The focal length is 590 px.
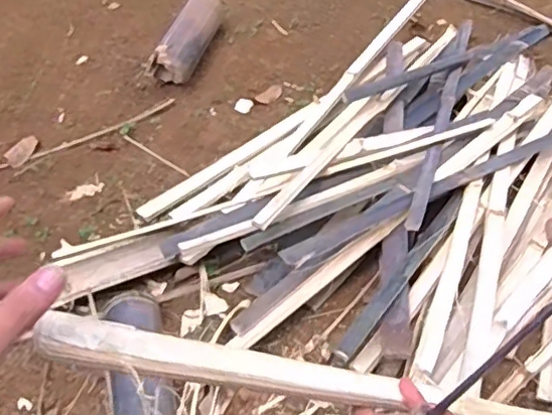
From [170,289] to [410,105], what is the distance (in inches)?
27.16

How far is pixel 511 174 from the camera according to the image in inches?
44.59

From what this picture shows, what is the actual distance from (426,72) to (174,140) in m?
0.606

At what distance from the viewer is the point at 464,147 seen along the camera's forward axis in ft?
3.739

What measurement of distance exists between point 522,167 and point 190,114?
2.579ft

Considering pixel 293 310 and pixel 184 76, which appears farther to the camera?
pixel 184 76

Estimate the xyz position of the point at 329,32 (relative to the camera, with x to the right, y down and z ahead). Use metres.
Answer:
(0.157, -0.512, 1.679)

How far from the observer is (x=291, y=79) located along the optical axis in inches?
60.99

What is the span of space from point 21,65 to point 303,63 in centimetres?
73.8

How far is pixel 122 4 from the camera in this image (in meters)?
1.807

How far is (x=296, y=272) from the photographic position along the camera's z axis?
1038mm

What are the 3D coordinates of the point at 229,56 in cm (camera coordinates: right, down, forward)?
(-12.7, -41.2, 159.9)

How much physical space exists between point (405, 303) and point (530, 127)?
0.519 meters

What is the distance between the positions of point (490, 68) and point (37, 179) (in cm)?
108.5

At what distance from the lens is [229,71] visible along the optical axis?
1.557 metres

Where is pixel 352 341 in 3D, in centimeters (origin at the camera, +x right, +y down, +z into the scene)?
(11.8, 20.6, 91.6)

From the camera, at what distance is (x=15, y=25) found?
1.728 meters

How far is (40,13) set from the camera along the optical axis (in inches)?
69.40

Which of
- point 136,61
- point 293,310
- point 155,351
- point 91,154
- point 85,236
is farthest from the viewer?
point 136,61

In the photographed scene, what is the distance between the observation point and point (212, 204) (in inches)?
47.90

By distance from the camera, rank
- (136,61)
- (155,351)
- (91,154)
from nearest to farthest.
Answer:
1. (155,351)
2. (91,154)
3. (136,61)

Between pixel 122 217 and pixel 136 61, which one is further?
pixel 136 61

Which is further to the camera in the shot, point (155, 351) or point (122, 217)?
point (122, 217)
